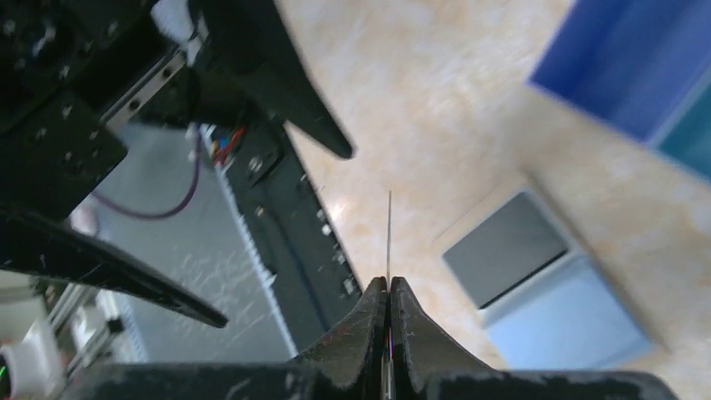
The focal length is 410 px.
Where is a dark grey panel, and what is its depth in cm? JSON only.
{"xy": [506, 247], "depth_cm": 30.9}
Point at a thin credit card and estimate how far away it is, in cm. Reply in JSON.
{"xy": [388, 236], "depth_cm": 38.1}
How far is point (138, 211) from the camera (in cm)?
64.8
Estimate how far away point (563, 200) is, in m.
0.291
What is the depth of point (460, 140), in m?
0.332
